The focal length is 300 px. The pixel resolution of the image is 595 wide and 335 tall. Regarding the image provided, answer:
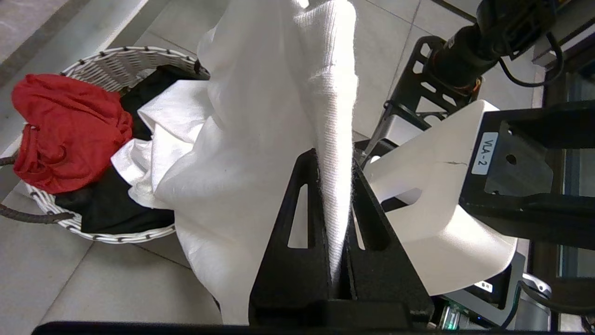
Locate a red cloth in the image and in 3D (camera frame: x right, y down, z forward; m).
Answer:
(65, 130), at (-0.372, -0.065, 0.480)

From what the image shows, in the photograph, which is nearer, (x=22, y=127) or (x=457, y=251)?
(x=457, y=251)

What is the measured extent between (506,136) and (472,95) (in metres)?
0.407

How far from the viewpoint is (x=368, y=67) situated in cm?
113.5

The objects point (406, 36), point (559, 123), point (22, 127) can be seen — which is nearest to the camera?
point (559, 123)

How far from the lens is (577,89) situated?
1.259 m

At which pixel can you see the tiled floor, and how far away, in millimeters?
(70,289), 723 millimeters

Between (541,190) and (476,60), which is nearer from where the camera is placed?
(541,190)

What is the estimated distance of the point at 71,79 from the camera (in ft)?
1.668

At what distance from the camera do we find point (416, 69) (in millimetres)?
575

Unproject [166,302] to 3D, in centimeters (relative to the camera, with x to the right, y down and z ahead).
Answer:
(-33.4, 33.4, 76.3)

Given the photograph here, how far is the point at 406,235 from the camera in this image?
10.40 inches

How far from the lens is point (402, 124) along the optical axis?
1.650ft

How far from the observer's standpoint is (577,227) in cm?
17.2

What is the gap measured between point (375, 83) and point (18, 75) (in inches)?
39.75

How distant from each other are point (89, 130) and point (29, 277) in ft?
1.606

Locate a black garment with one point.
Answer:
(112, 210)

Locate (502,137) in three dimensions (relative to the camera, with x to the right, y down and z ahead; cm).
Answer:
(15.6, -2.5, 22.9)

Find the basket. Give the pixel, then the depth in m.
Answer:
(116,65), 0.603 m

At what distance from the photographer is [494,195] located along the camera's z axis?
0.207m

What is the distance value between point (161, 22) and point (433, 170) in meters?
1.049
